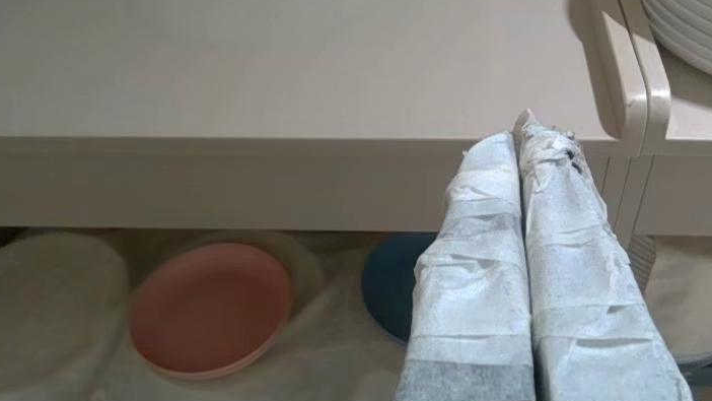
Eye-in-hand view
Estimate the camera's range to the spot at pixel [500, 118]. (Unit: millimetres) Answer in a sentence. Measured from the camera, the spot at pixel [500, 118] is 419 millimetres away.
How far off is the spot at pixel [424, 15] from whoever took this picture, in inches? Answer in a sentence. The spot at pixel [424, 15] lies at roughly 20.2 inches from the camera.
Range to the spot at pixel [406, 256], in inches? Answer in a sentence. In camera coordinates, the spot at pixel [406, 256] has a depth of 32.7 inches.
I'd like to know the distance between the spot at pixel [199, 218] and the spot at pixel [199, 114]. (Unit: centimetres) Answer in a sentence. The segment joining the spot at pixel [199, 218] and the spot at pixel [199, 114] has a length of 8.3 centimetres.
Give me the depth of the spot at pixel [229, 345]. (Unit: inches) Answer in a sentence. The spot at pixel [229, 345] is at a depth of 32.2 inches.
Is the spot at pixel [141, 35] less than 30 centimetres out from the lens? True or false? false
